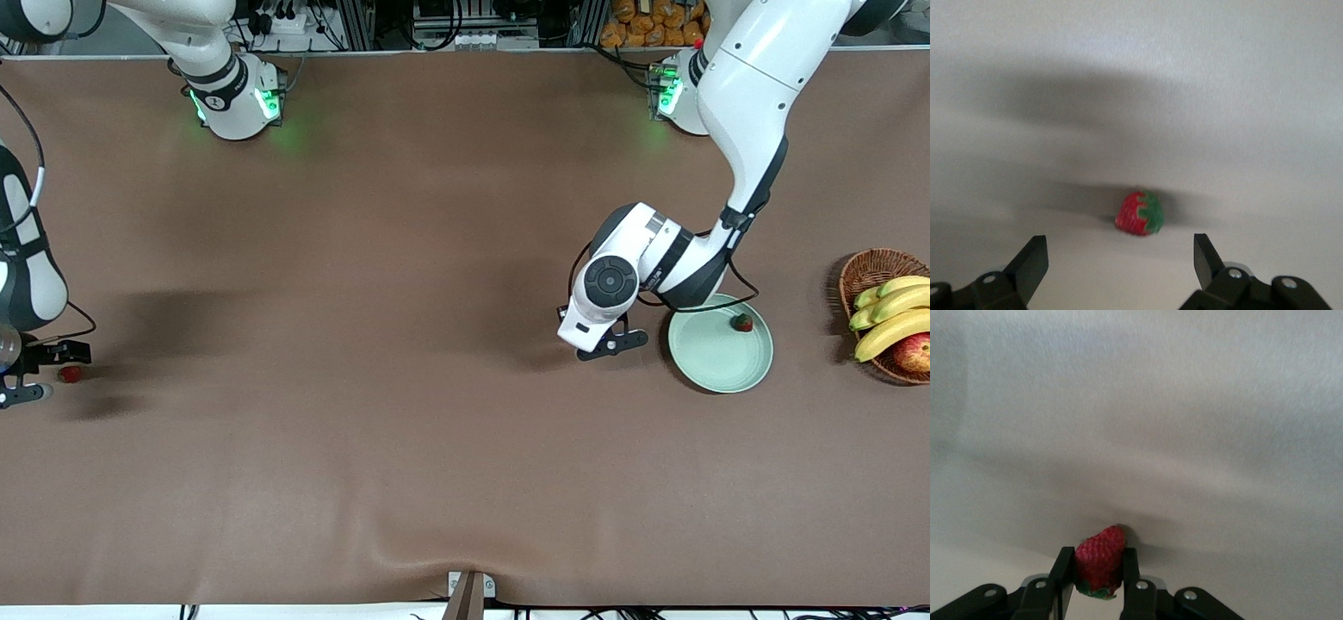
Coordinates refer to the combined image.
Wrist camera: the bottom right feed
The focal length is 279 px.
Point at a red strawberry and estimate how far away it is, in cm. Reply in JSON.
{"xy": [1100, 557], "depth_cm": 14.1}
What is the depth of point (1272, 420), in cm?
12.2
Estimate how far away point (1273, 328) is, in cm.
11.1
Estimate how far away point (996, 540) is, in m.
0.177
